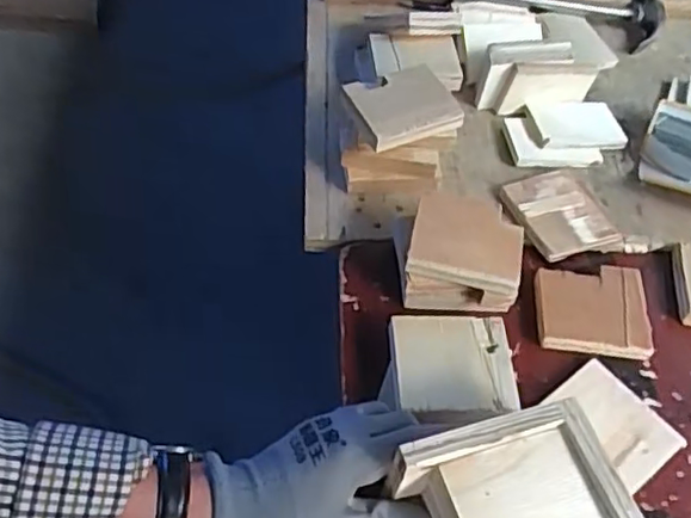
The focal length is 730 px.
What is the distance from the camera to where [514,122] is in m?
0.751

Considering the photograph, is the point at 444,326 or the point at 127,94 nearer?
the point at 444,326

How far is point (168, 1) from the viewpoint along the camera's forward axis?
1.438 meters

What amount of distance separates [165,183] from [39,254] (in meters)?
0.283

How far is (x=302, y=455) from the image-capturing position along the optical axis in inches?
18.81

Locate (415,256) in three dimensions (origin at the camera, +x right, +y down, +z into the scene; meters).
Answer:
(0.056, -0.002, 0.585)

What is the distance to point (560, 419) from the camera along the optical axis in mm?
476

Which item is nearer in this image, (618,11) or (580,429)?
(580,429)

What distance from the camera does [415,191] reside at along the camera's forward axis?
684 millimetres

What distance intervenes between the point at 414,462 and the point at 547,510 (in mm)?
84

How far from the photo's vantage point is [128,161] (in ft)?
4.917

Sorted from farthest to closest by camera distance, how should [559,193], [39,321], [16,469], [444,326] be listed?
[39,321], [559,193], [444,326], [16,469]

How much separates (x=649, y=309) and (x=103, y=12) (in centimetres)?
123.6

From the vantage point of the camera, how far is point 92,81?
57.39 inches

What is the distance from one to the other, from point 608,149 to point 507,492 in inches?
16.41

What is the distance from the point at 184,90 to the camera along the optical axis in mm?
1529

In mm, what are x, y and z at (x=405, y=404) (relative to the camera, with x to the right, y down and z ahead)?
(44, 107, 537)

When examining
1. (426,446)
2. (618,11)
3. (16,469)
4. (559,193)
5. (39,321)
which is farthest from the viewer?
(39,321)

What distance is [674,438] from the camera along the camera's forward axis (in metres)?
0.569

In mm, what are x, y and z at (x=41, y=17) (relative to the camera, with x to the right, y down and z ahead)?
(-611, -485, 1450)

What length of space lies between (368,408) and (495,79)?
38.7 centimetres

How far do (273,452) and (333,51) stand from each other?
1.548 ft

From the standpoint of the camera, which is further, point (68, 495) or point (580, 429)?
point (580, 429)
